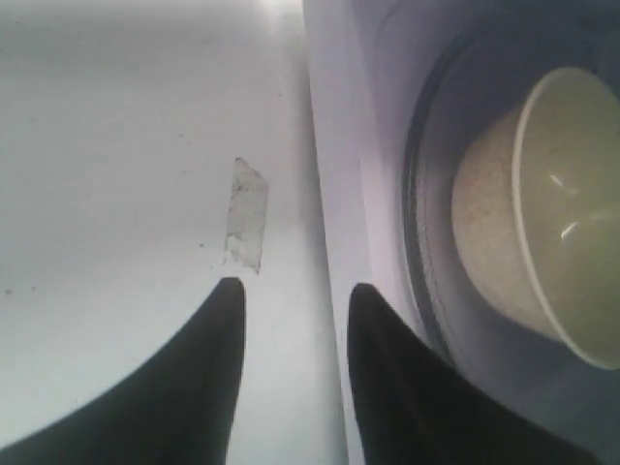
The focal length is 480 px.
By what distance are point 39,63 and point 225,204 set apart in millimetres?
91

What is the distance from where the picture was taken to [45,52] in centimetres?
18.6

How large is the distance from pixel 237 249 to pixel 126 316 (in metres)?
0.055

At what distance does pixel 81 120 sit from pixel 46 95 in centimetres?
1.5

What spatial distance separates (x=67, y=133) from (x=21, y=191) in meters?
0.027

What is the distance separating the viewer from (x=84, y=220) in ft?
0.596

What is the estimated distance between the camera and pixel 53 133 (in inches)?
7.07

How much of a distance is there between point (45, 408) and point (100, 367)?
0.021 metres

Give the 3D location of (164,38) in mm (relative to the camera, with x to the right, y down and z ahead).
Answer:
(-64, -77, 213)

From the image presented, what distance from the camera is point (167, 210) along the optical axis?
0.655ft

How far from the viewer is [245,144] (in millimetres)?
230

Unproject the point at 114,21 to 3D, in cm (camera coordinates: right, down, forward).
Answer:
(-8.2, -8.0, 20.3)

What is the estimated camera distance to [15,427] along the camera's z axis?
0.526ft

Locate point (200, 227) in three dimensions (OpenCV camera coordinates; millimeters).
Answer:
(-47, 7, 209)

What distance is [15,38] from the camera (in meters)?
0.182

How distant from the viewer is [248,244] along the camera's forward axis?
222 millimetres

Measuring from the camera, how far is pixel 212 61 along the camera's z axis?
226mm
